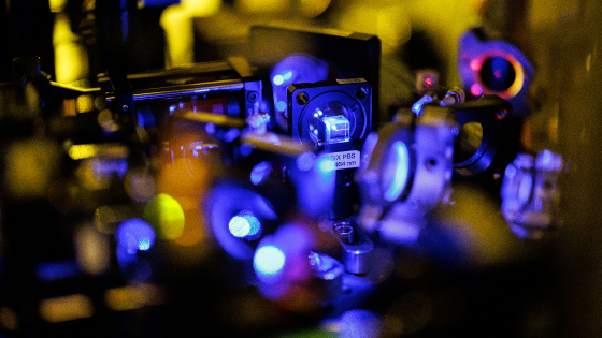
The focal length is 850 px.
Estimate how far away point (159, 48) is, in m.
0.437
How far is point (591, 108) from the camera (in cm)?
33.8
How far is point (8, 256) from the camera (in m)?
0.318
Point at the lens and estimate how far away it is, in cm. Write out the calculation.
Position in the image: (396, 171)
Edges: (390, 201), (400, 141)
Size in the image = √((400 - 390)² + (201 - 141)²) = 61 px
True size ≈ 2.3 cm
Distance from the camera = focal length × true size / size in the image = 850 × 2.3 / 61 = 32.0 cm
